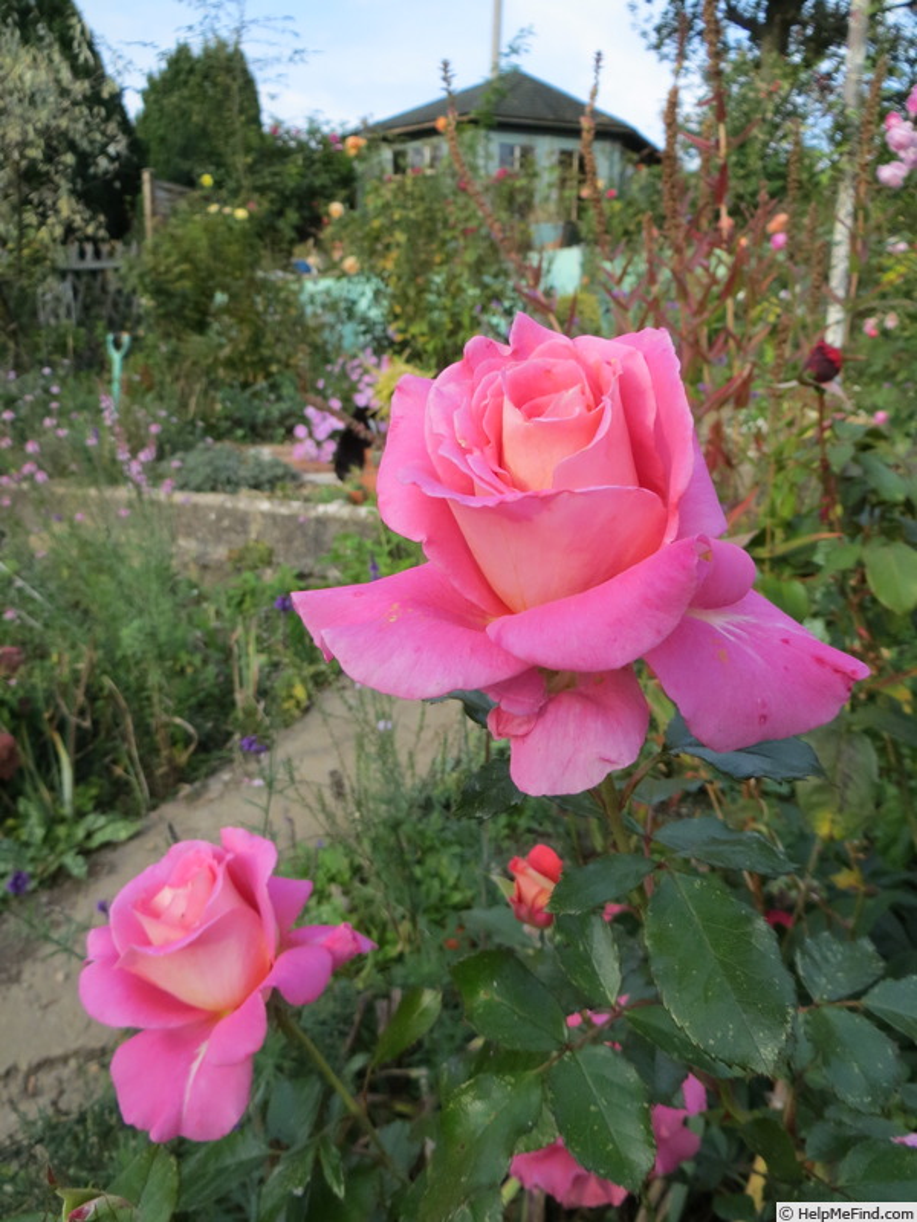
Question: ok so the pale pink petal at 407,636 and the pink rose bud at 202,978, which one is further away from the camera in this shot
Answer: the pink rose bud

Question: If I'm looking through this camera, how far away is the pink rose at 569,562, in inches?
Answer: approx. 9 inches

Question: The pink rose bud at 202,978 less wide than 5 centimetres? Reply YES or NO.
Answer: NO

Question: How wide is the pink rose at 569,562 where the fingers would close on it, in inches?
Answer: approx. 4 inches

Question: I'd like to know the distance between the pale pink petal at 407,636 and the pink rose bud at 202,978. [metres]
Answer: approx. 0.11 metres

